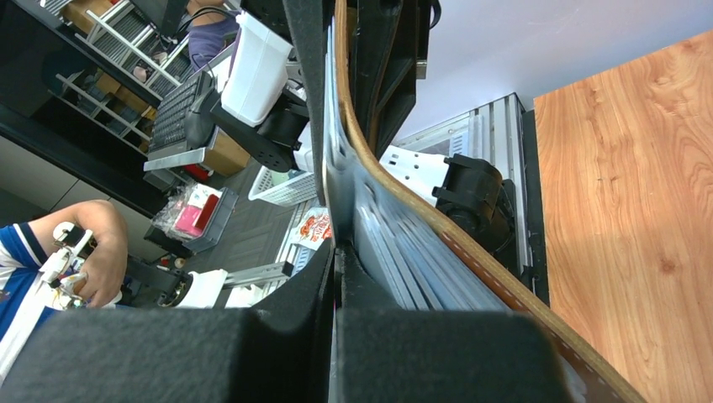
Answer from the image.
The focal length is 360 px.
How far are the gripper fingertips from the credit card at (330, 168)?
About 0.043 m from the credit card at (330, 168).
